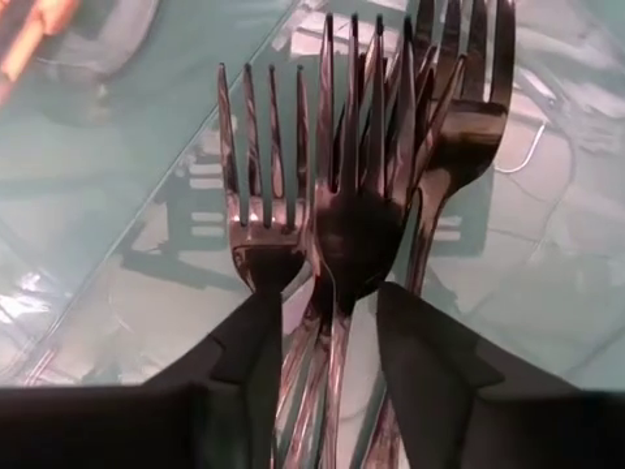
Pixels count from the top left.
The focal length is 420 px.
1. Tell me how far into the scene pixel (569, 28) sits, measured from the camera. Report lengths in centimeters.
12 cm
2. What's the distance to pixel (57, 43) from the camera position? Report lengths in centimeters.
12 cm
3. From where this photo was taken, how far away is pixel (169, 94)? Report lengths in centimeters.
12 cm
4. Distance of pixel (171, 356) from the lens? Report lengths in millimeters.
148 mm
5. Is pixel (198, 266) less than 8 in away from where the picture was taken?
yes
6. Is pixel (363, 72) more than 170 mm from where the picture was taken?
no
